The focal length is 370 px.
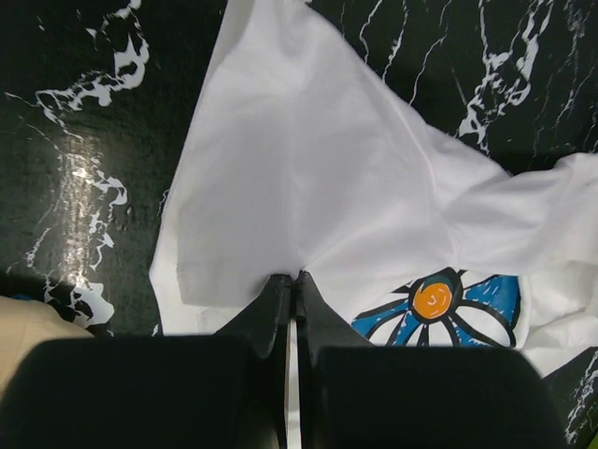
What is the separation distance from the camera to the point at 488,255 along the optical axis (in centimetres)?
30.8

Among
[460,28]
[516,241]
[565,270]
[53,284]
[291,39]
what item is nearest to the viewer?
[291,39]

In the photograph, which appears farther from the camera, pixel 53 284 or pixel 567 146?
pixel 567 146

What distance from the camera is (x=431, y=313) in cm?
33.6

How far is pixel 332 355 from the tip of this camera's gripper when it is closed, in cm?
11.6

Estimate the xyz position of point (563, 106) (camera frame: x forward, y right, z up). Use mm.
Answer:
(313, 229, 106)

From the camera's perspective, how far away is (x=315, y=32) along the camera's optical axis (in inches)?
7.95

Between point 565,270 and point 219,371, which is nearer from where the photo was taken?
point 219,371

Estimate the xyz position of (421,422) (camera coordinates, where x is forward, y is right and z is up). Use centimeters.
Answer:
(2.9, 1.0, -1.6)

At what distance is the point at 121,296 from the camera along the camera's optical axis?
23.8cm

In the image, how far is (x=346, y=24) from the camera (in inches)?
9.06

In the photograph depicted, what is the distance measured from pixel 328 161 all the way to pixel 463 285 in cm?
20.9

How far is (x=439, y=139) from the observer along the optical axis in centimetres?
26.2

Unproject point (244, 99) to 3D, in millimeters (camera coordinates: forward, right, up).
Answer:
(201, -31, 71)

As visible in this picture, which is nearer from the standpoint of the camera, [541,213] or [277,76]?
[277,76]

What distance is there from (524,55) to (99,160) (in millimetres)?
317

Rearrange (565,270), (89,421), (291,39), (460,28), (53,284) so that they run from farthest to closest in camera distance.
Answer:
(565,270), (460,28), (53,284), (291,39), (89,421)

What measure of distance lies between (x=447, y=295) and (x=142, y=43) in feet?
1.010

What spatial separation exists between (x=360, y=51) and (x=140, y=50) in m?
0.134

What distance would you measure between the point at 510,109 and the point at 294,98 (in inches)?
7.81

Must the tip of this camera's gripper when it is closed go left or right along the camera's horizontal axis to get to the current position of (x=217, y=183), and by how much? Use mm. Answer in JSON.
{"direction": "left", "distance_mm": 44}

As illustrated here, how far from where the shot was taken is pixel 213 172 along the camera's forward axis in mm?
202

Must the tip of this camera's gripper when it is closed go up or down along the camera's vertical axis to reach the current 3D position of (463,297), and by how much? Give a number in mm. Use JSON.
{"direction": "down", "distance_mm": 47}

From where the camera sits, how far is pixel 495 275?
349 millimetres

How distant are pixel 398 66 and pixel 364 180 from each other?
0.306 feet

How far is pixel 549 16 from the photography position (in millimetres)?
279

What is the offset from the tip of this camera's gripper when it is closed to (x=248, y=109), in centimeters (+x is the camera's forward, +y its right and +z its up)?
(5.3, -2.7, 8.5)
